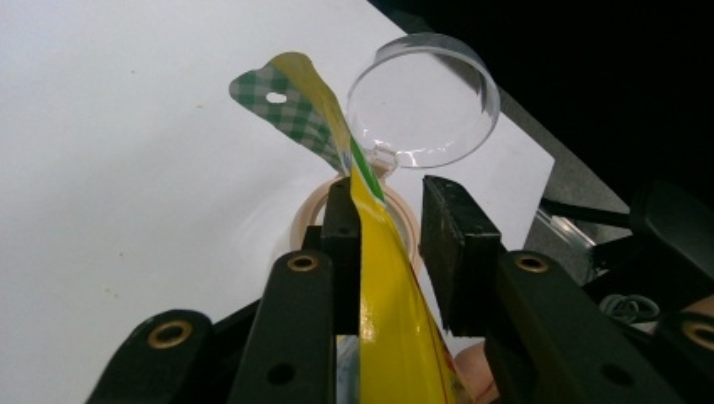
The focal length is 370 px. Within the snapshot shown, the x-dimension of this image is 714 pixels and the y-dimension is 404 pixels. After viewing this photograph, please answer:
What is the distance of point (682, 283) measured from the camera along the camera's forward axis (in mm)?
337

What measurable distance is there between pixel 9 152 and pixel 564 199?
64.64 inches

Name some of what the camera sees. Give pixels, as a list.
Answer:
- yellow pouch [378,278]

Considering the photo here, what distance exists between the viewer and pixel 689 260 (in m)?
0.327

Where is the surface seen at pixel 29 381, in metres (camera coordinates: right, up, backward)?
(-0.184, -0.101, -0.205)

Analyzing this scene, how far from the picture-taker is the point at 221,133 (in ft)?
0.994

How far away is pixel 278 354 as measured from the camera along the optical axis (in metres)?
0.051

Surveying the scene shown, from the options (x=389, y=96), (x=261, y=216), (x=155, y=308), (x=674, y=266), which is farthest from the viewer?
(x=674, y=266)

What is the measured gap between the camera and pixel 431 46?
0.163m

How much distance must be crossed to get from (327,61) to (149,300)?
0.272 metres

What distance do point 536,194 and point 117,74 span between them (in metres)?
0.429

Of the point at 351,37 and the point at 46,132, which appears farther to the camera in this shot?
the point at 351,37

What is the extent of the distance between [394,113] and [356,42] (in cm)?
23.0

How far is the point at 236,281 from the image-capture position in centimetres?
26.5

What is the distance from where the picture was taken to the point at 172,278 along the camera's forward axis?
25.1 cm

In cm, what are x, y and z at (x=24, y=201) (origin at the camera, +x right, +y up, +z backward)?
(-21.5, 0.1, -23.5)

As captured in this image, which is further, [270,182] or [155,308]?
[270,182]

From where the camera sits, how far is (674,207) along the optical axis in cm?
35.0
